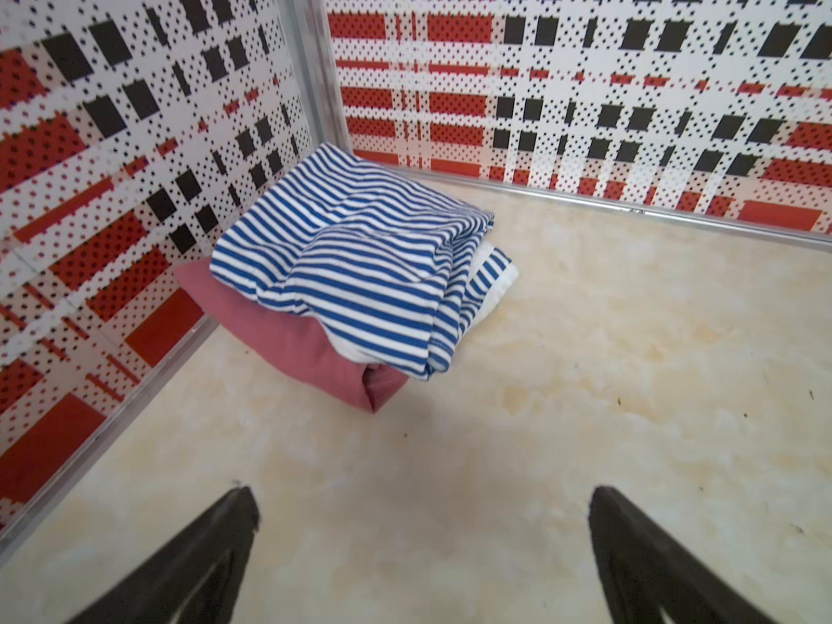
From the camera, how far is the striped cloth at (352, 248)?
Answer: 24.1 centimetres
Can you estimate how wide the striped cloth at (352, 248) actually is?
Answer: 19.6 centimetres
